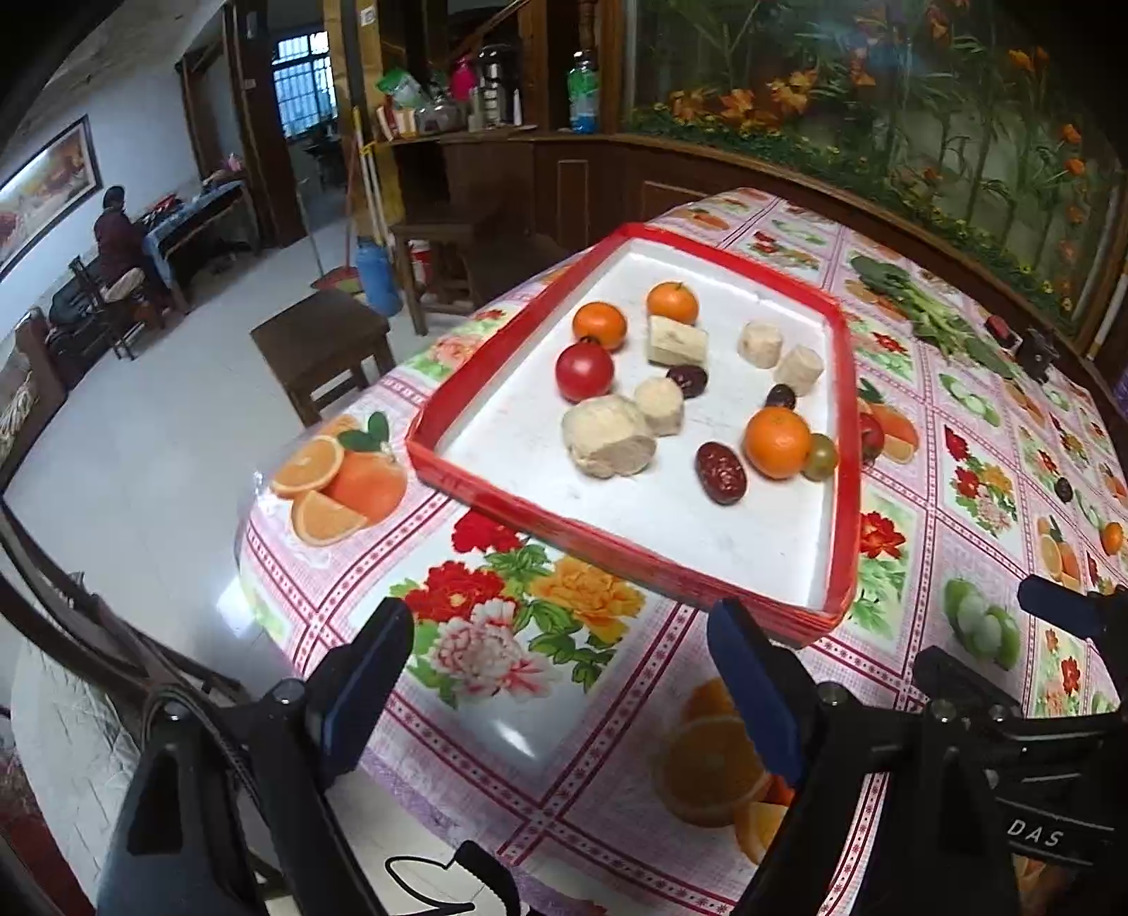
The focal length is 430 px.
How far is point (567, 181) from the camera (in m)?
1.215
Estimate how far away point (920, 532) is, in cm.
19.0
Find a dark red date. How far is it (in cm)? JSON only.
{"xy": [722, 475], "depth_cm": 18.9}
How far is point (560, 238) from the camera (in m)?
1.401
